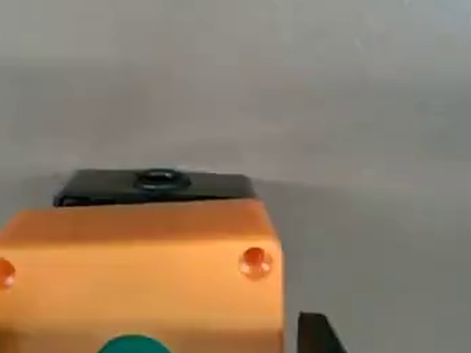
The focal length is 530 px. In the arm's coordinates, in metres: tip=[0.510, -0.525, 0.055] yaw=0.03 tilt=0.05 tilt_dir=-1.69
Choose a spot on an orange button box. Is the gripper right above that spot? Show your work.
Orange button box: pixel (134, 340)
Spot straight below the gripper: (147, 320)
Gap right in the image ~ -0.002 m
Gap up in the image ~ 0.008 m (measured parallel to the ground, though from here the point appears below the landing spot)
Image right, in the arm's axes = (cos(yaw), sin(yaw)) = (cos(0.03), sin(0.03)) = (1.000, 0.030)
Image up, in the arm's axes = (-sin(yaw), cos(yaw)) = (-0.030, 1.000)
Move = gap right * image right + gap up * image up = -0.002 * (1.000, 0.030) + 0.008 * (-0.030, 1.000) = (-0.002, 0.008) m
New position = tip + move = (0.510, -0.525) + (-0.002, 0.008) = (0.508, -0.517) m
Distance to move = sqrt((-0.002)**2 + 0.008**2) = 0.008 m
Lined up (within 0.02 m)? 0.008 < 0.02, so yes
